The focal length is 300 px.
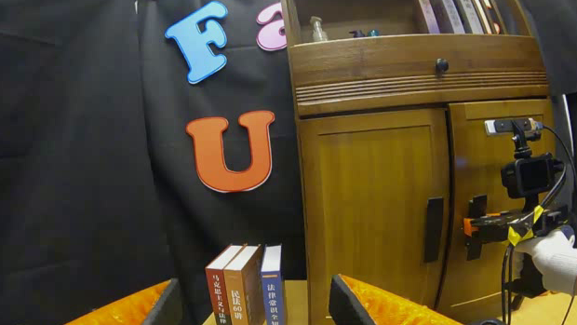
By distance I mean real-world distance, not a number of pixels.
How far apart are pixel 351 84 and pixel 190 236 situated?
0.86 meters

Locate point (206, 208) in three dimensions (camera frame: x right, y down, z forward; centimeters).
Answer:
(-29.0, 18.7, 101.9)

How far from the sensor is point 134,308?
10.3 cm

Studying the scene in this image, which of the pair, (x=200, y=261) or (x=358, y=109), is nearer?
(x=358, y=109)

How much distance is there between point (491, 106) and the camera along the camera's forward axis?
45.1cm

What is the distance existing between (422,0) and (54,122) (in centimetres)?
106.9

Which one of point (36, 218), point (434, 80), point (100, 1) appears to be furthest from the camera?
point (100, 1)

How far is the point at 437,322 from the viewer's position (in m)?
0.09

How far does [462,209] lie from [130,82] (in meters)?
1.07

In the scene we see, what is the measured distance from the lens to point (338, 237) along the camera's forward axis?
523 millimetres

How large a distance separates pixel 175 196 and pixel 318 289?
2.244 ft

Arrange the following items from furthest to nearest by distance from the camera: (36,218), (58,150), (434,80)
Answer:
1. (58,150)
2. (36,218)
3. (434,80)

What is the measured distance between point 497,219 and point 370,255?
0.804 ft

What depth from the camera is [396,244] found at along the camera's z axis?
1.676 feet

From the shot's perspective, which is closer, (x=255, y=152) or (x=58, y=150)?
(x=58, y=150)

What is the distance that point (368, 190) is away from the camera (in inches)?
19.85

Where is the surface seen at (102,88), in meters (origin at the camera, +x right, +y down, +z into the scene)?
(-0.586, -0.264, 0.786)

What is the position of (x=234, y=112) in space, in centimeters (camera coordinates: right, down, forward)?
(-18.0, -19.3, 98.2)

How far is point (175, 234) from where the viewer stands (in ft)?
3.40

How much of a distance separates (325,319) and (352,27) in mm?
900

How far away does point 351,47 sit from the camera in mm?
484

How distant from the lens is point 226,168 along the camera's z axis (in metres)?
1.00
